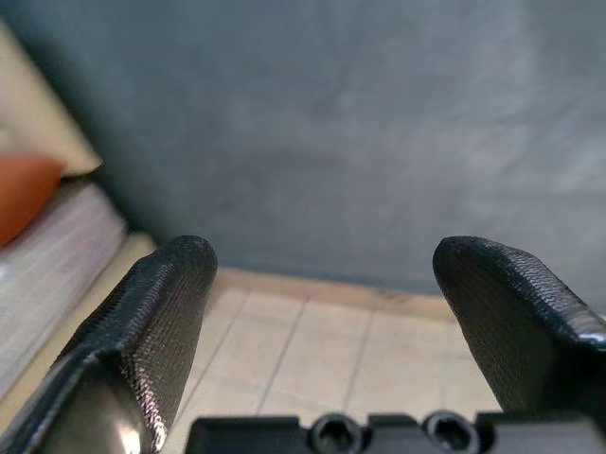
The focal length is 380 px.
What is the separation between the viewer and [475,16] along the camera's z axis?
46.5 centimetres

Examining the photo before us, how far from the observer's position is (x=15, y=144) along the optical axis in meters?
0.831

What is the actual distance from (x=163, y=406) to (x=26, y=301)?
90.2 cm

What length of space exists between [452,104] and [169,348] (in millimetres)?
571

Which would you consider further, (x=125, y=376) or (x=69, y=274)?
(x=69, y=274)

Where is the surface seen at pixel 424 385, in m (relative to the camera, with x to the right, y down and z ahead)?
(0.254, 0.339, 0.798)

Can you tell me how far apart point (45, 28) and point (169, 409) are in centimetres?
95.5

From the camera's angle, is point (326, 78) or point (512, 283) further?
point (326, 78)

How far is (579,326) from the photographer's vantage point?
0.059 meters

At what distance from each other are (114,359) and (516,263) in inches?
2.92

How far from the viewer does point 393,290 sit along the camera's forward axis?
0.890 meters

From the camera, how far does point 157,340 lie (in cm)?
6.5

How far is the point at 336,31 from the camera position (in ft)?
1.751

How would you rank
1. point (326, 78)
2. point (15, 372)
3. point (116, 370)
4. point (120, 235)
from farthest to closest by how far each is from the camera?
point (120, 235) → point (15, 372) → point (326, 78) → point (116, 370)

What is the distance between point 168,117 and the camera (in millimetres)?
790

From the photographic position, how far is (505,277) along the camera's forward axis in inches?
2.86

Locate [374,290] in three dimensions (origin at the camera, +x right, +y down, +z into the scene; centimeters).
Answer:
(16.9, 16.1, 91.1)

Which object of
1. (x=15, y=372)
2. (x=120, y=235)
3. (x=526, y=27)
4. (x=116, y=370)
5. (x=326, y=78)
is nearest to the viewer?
(x=116, y=370)

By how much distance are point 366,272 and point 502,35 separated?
1.805 ft

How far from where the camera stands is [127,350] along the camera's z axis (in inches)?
2.41

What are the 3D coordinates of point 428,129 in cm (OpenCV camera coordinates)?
(19.3, -14.5, 58.9)

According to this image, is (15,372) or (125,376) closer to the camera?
(125,376)

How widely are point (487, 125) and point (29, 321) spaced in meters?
0.925
